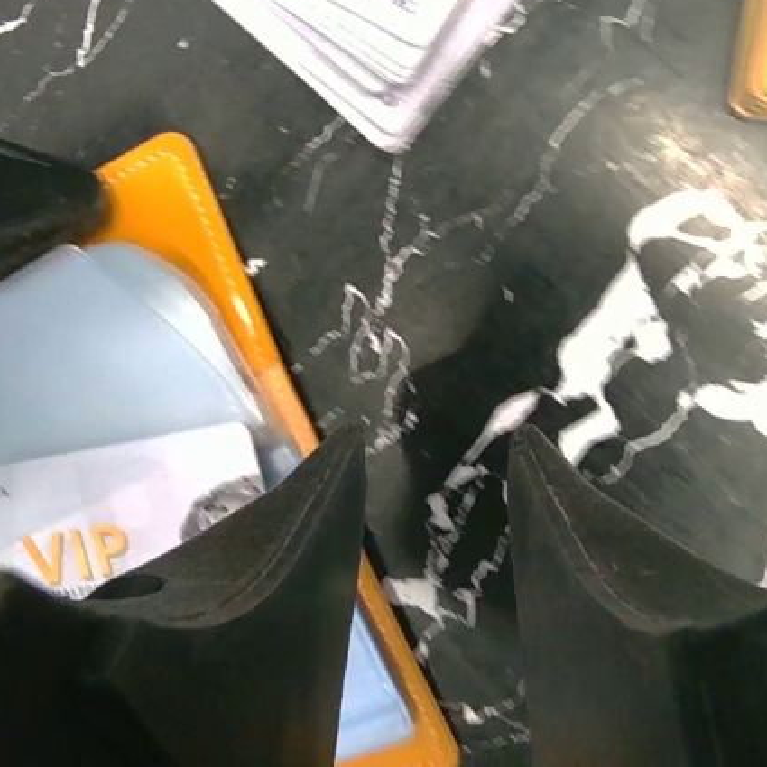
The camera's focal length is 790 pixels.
<question>If this image were displayed normally, would the white printed VIP card at x=62, y=518 show up on the right or left half?</question>
<answer>left</answer>
<question>If your gaze crosses the photo side to side and lands on the white VIP credit card at x=387, y=116 later than the white printed VIP card at x=62, y=518, which edge is it heading toward, right or left?</question>
<answer>right</answer>
<question>If detections are sorted by top-left-origin y in ascending order, which comes first, the white printed VIP card at x=62, y=518 or the white VIP credit card at x=387, y=116?</question>
<answer>the white VIP credit card</answer>
<question>Would the white printed VIP card at x=62, y=518 have a smaller row number than the white VIP credit card at x=387, y=116 in an image array where row 0 is the top?</question>
<answer>no</answer>
